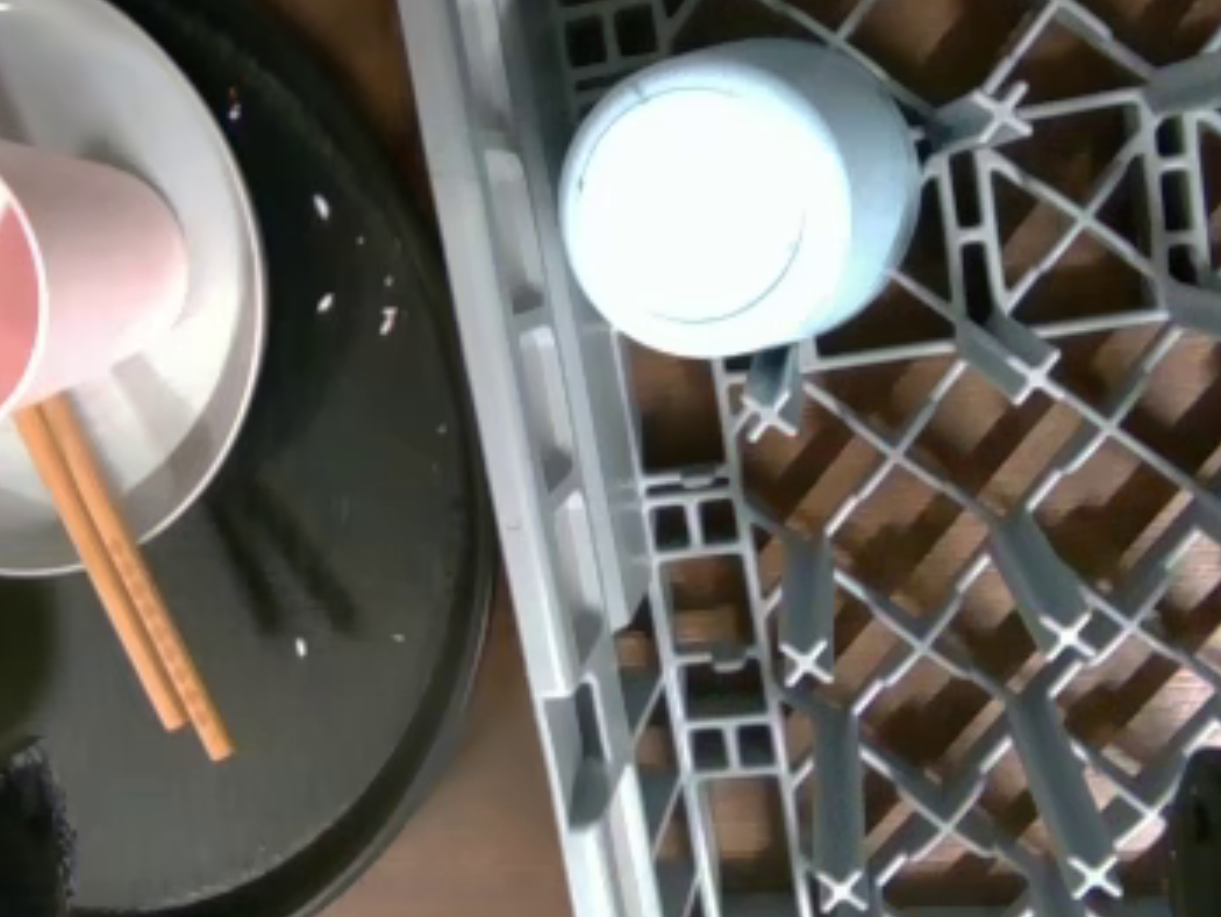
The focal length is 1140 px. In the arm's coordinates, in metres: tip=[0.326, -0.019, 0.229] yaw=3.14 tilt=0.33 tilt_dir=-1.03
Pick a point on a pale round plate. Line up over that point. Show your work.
Pale round plate: at (40, 71)
Spot straight below the gripper: (742, 411)
Offset right in the image: about -0.216 m
Offset up in the image: about 0.092 m
Image right, in the arm's axes = (cos(yaw), sin(yaw)) = (cos(3.14), sin(3.14)) = (-1.000, 0.002)
Image up, in the arm's axes = (-sin(yaw), cos(yaw)) = (-0.002, -1.000)
Move = offset right * image right + offset up * image up = -0.216 * (-1.000, 0.002) + 0.092 * (-0.002, -1.000) = (0.216, -0.092) m
Goal = tip + move = (0.326, -0.019) + (0.216, -0.092) = (0.542, -0.111) m
Length of the move = sqrt(0.216^2 + (-0.092)^2) = 0.235 m
Lined up to begin with (within 0.02 m)? 0.235 >= 0.02, so no
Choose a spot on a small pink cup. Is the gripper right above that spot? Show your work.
Small pink cup: at (26, 238)
Spot straight below the gripper: (742, 411)
Offset right in the image: about -0.165 m
Offset up in the image: about 0.043 m
Image right, in the arm's axes = (cos(yaw), sin(yaw)) = (cos(3.14), sin(3.14)) = (-1.000, 0.002)
Image up, in the arm's axes = (-sin(yaw), cos(yaw)) = (-0.002, -1.000)
Move = offset right * image right + offset up * image up = -0.165 * (-1.000, 0.002) + 0.043 * (-0.002, -1.000) = (0.165, -0.043) m
Goal = tip + move = (0.326, -0.019) + (0.165, -0.043) = (0.491, -0.062) m
Length of the move = sqrt(0.165^2 + (-0.043)^2) = 0.171 m
Lined up (within 0.02 m)? 0.171 >= 0.02, so no
